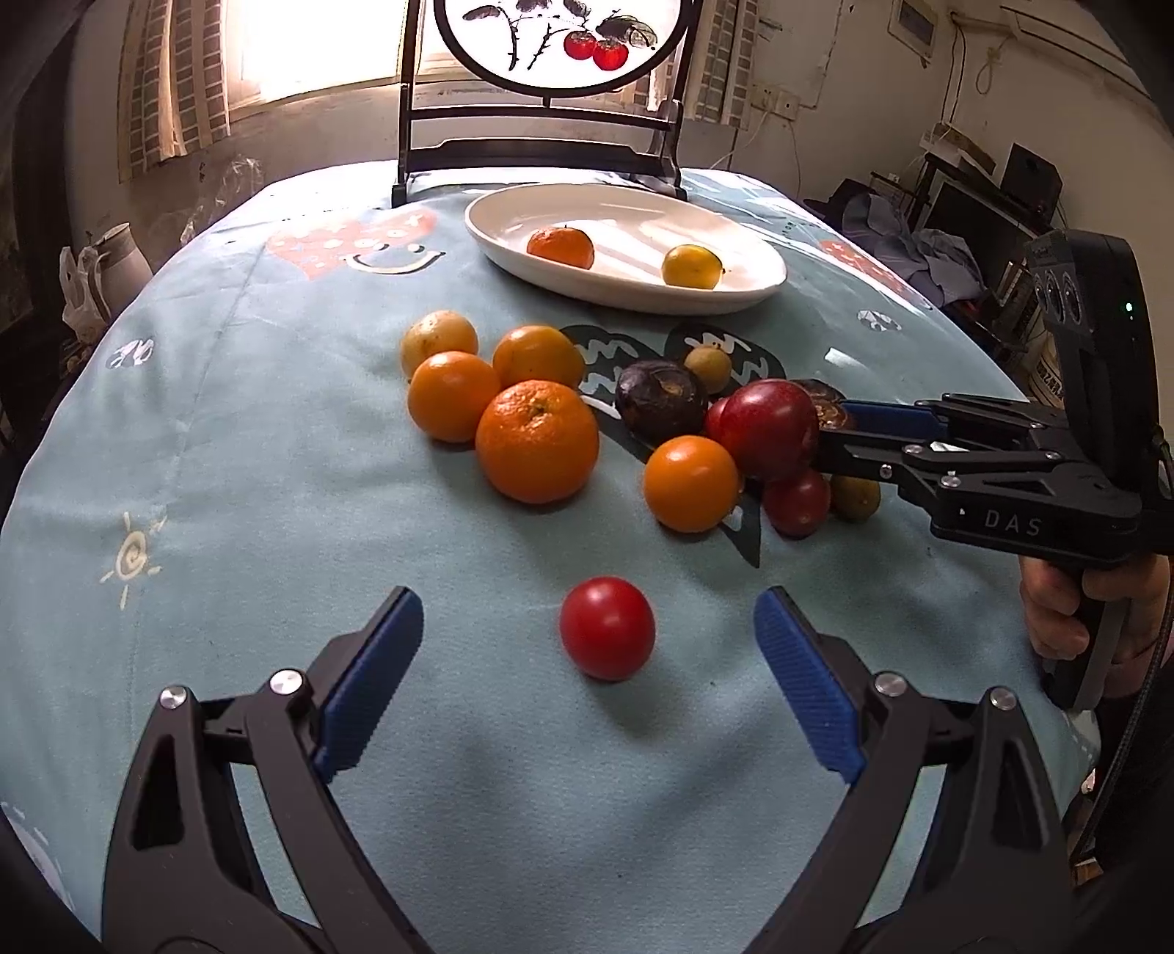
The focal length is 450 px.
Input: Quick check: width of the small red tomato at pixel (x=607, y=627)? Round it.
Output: Somewhere near 3 centimeters.
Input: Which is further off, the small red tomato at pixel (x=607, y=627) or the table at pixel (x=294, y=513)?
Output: The table lies farther out.
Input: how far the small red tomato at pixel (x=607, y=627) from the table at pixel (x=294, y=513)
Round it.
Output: Close to 13 centimeters.
